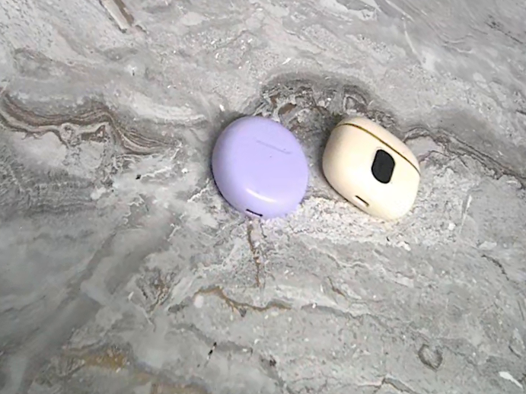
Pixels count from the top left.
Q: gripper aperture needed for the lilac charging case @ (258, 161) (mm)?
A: 49 millimeters.
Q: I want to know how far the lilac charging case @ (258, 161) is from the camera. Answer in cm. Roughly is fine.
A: 24 centimeters.
